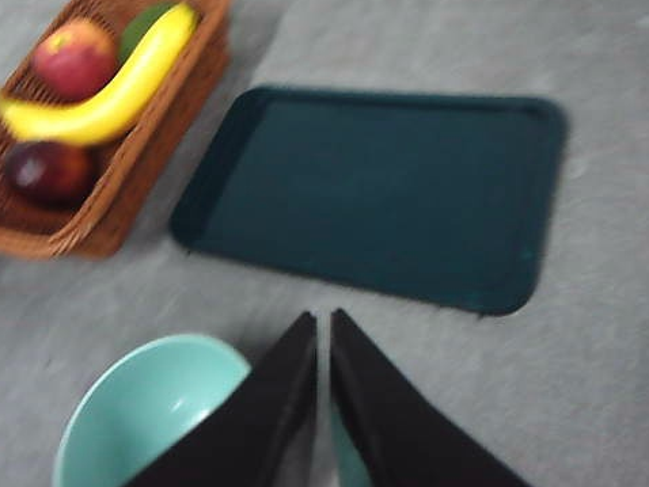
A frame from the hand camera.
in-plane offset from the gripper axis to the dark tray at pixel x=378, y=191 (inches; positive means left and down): (-1.6, 3.5)
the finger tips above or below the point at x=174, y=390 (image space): above
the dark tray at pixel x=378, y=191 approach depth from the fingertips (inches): 11.5
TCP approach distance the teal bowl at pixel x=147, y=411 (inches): 7.4
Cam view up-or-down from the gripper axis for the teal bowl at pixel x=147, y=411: down
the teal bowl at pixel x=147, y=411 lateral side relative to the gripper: left
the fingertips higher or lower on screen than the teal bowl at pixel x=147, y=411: higher
